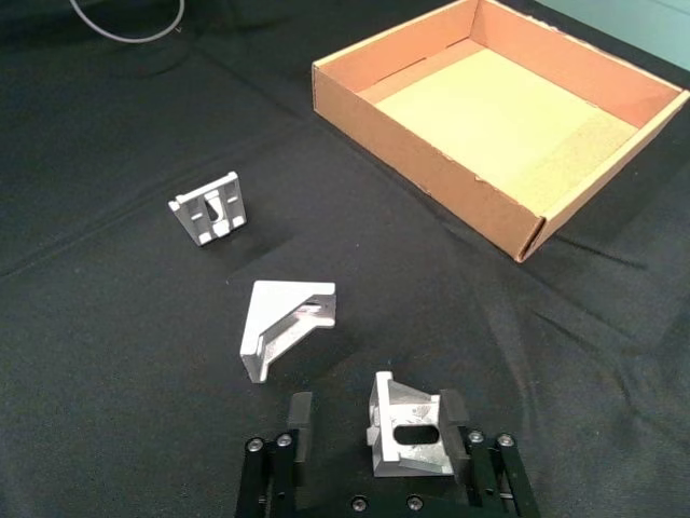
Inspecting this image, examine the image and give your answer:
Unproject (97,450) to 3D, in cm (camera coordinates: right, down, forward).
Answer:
(-11.3, 8.8, 19.3)

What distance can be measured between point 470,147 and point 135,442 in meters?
0.289

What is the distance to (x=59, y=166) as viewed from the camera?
29.3cm

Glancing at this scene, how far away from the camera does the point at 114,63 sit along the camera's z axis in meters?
0.365

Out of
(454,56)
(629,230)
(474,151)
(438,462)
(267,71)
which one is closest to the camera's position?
(438,462)

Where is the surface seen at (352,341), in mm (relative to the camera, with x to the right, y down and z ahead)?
(4, 44, 229)

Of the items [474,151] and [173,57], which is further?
[173,57]

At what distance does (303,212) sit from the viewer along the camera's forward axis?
279 millimetres

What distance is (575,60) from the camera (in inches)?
14.14

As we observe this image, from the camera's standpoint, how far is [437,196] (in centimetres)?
28.7

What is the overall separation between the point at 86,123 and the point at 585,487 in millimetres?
392

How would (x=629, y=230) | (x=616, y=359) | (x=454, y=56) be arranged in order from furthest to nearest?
1. (x=454, y=56)
2. (x=629, y=230)
3. (x=616, y=359)

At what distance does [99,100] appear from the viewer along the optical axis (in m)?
0.336

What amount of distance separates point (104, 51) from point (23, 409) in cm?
31.6

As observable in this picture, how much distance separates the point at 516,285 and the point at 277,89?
247 mm

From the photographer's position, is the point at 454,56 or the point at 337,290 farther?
the point at 454,56

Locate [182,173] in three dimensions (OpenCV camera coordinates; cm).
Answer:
(-11.2, -6.0, 29.5)

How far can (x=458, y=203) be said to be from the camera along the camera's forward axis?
275mm

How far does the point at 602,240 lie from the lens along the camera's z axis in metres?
0.279

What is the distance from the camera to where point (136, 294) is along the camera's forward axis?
23.9 cm

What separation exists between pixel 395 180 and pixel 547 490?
0.201 metres

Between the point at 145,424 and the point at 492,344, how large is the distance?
0.594 ft
